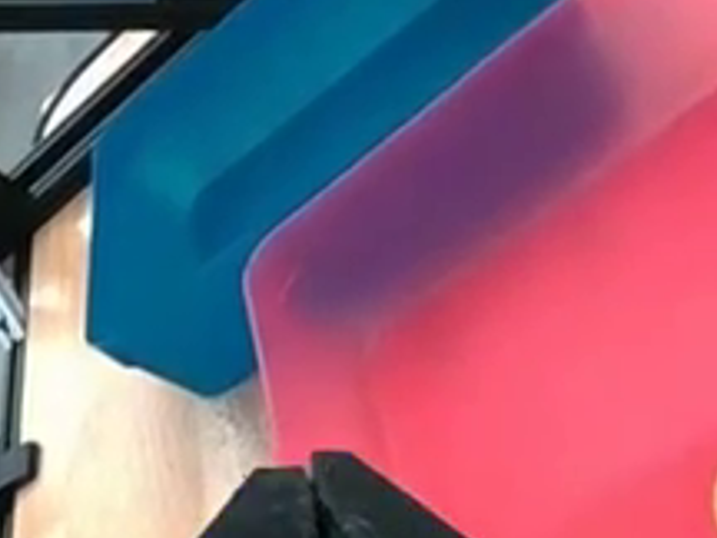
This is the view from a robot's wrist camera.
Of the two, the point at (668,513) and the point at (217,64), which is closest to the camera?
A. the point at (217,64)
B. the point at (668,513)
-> B
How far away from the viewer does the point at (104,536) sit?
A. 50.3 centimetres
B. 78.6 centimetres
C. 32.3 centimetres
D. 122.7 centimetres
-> A
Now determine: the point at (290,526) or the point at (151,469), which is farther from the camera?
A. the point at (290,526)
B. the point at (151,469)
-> B
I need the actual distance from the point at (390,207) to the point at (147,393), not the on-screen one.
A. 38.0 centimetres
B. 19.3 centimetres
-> B
